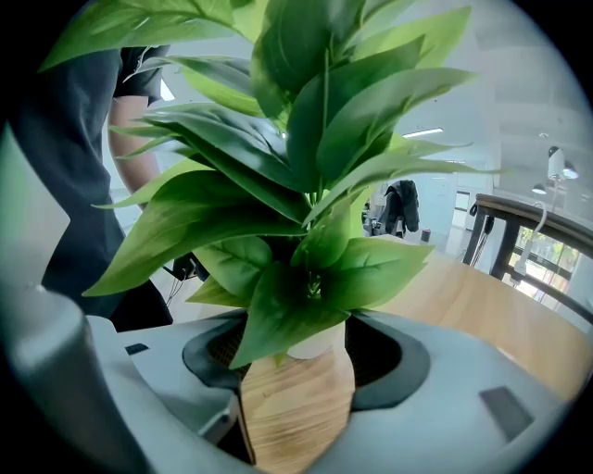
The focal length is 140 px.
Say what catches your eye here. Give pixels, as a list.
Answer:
- leaves (309, 182)

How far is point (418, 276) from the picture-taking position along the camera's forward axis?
313mm

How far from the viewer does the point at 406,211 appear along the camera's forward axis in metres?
1.508

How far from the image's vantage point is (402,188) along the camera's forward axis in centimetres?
139.9

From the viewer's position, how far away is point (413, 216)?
1.527 m

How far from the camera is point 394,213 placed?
1.600 metres

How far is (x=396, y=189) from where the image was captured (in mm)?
1422
